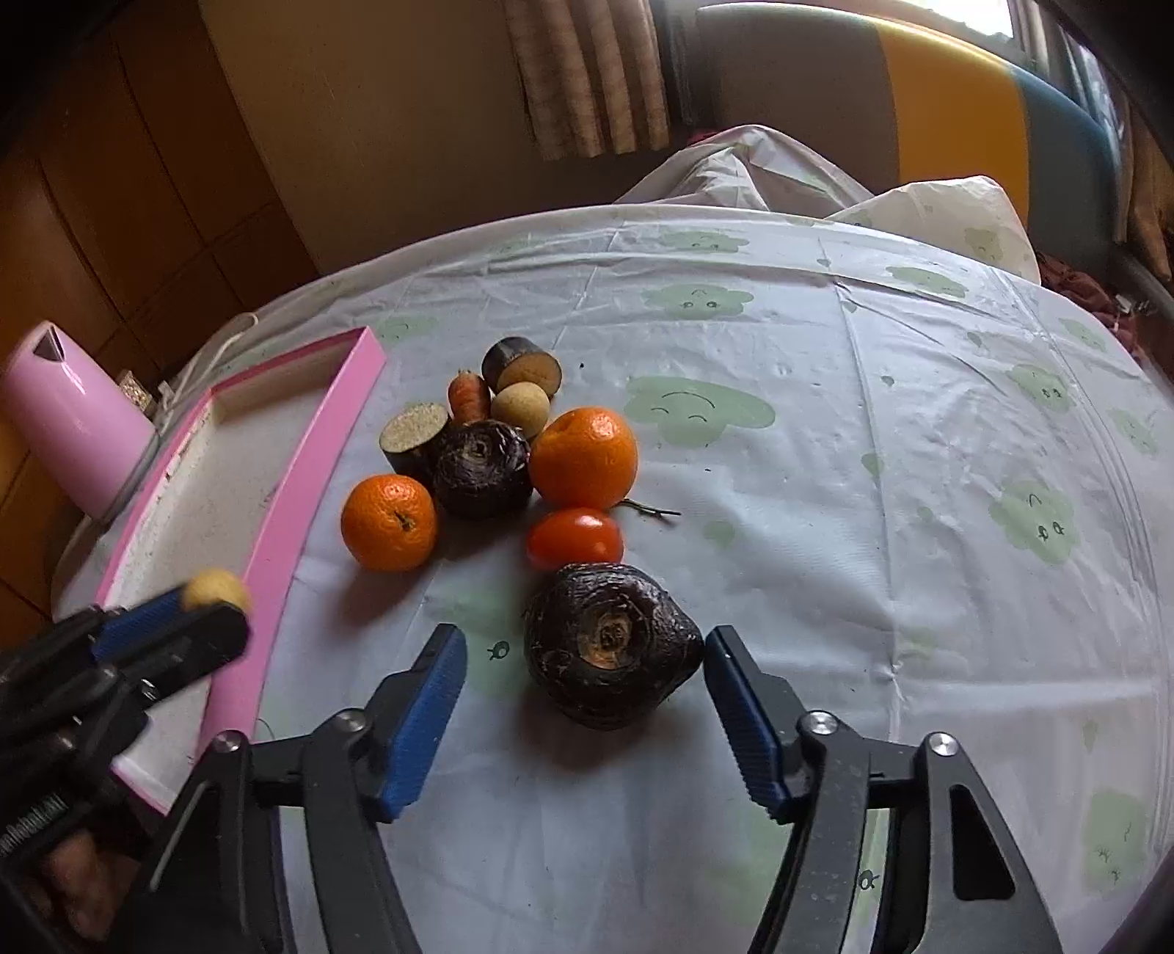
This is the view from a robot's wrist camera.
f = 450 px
### gripper aperture needed for the dark lumpy fruit at (609,641), in cm?
4.2

